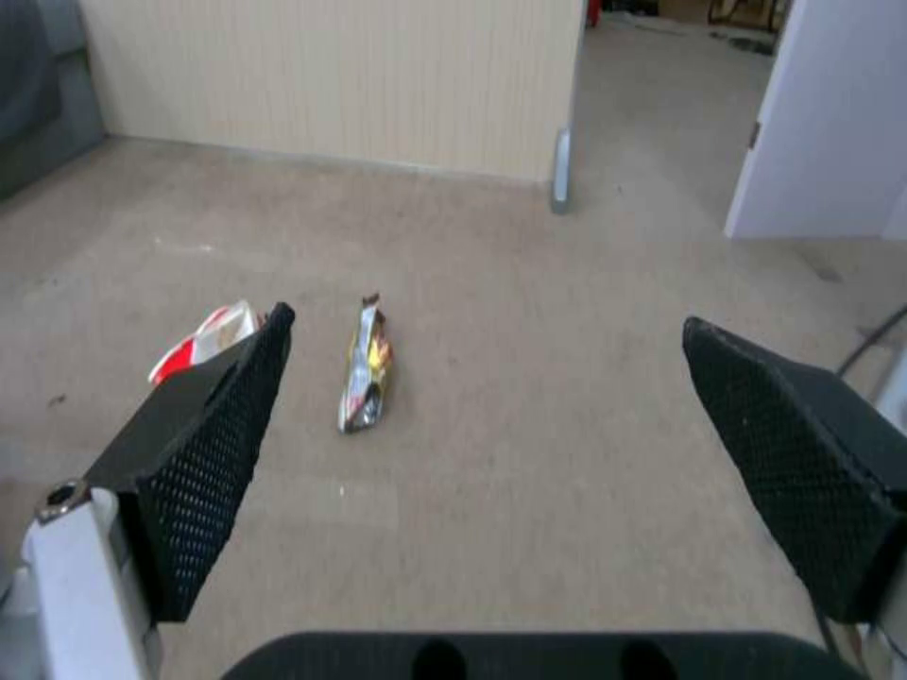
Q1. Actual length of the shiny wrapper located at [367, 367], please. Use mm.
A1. 181

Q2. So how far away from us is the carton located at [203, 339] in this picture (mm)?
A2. 640

